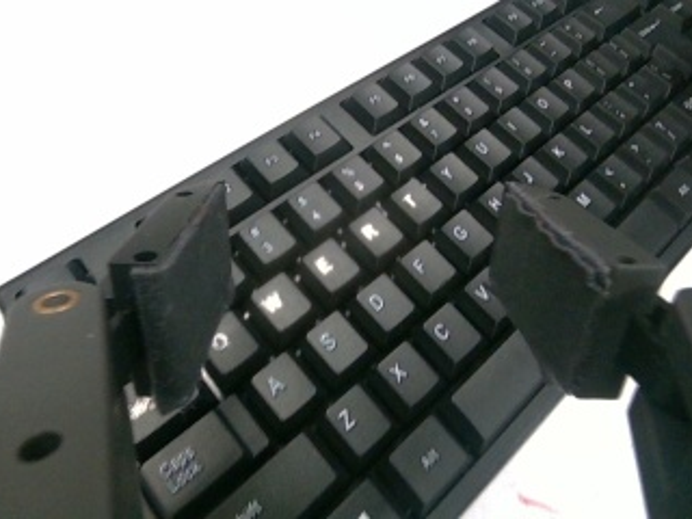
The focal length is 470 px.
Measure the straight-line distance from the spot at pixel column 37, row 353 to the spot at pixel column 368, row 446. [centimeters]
It comes to 8.3 centimeters.

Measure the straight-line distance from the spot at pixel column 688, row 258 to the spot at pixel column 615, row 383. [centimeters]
It comes to 13.7 centimeters.

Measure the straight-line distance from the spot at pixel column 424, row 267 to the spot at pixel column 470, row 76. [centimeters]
It comes to 9.2 centimeters.

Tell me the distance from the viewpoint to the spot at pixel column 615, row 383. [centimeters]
Estimated at 8.3 centimeters.

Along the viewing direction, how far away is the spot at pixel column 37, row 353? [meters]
The depth is 0.063 meters.

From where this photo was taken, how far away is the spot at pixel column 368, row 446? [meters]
0.120 meters from the camera.

